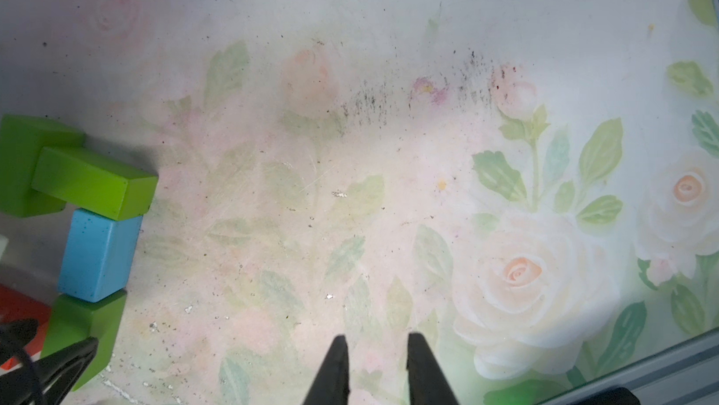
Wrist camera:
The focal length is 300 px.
The approach depth from the fingertips to the green brick @ 82,177 is about 118 millimeters.
As far as I can tell, the light-blue brick @ 102,240 is 210 millimeters from the camera.
To bring the tool in line with the green brick @ 82,177, nudge it left.
The lateral shift required before the jaws line up with the light-blue brick @ 102,240 is 191 millimeters to the left.
